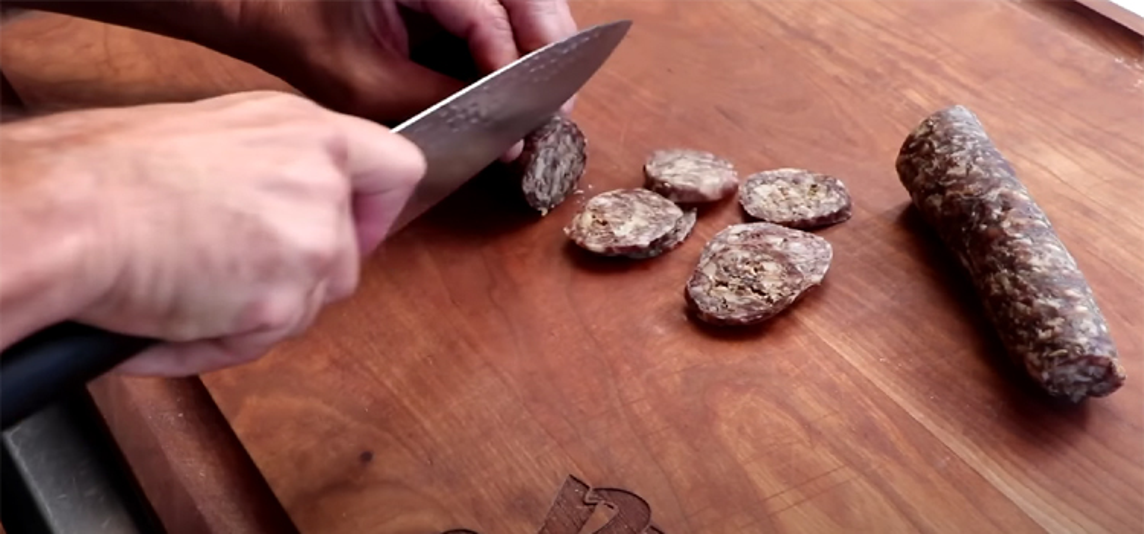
The range from the camera to the stainless steel blade located at (499, 112) is 24 inches.
In this image, the depth of the sliced salami round located at (780, 243) is roughly 25 inches.
The sliced salami round located at (780, 243) and the stainless steel blade located at (499, 112) sit about 5 inches from each other.
The spot at pixel (597, 293) lies at roughly 25 inches from the camera.
From the viewpoint of this photo, the spot at pixel (670, 249) is 26 inches away.
A straight line from the spot at pixel (597, 293) to the spot at pixel (197, 397) would be 6 inches long.
The estimated depth of the spot at pixel (197, 397) from the camera is 24 inches.
The distance between the lens and the spot at pixel (937, 347) is 25 inches.
